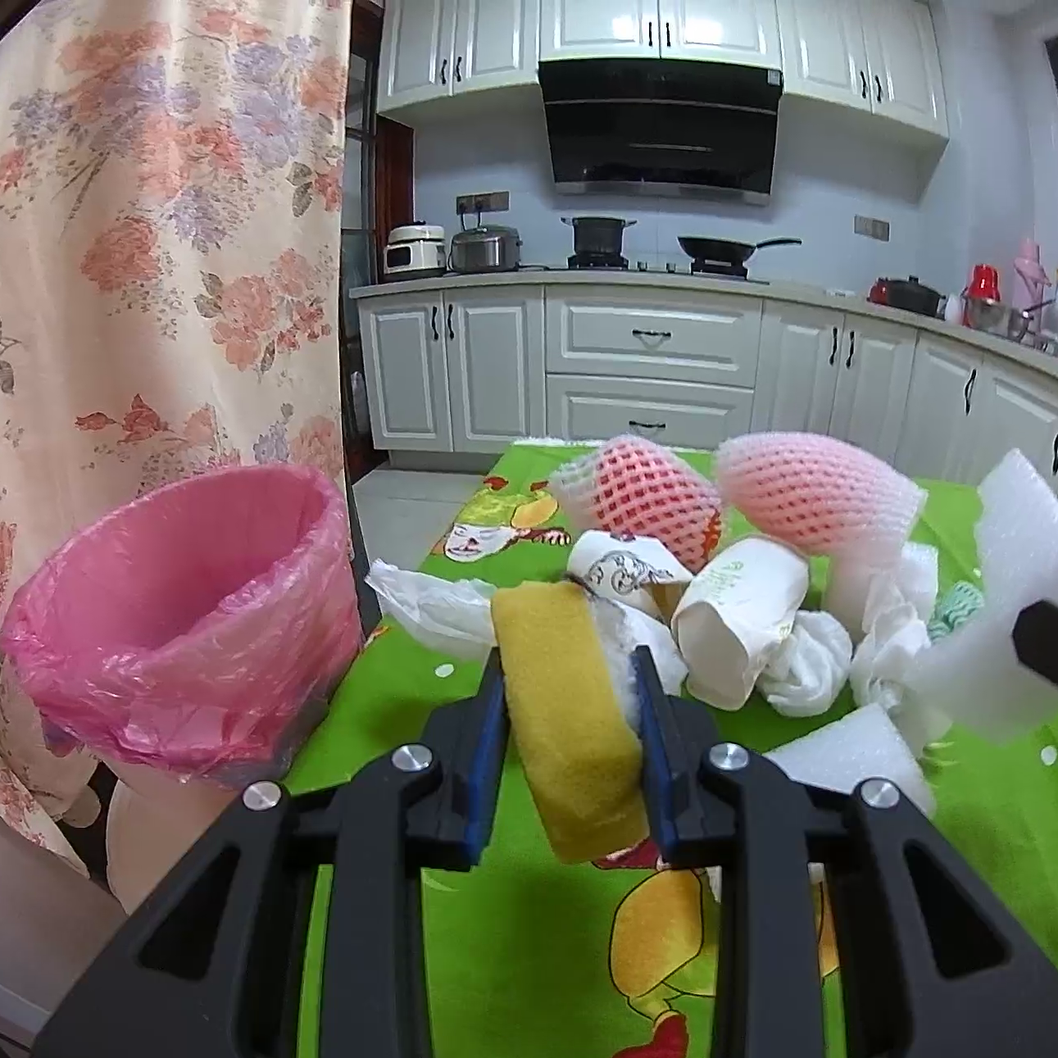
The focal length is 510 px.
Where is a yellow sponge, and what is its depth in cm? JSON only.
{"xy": [580, 756], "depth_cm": 9.2}
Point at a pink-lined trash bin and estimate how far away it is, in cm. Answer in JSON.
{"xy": [188, 637], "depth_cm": 15.5}
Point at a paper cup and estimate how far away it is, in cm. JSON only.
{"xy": [739, 601], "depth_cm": 21.7}
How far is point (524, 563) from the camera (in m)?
0.347
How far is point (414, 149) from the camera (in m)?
1.813
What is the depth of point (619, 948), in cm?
13.5
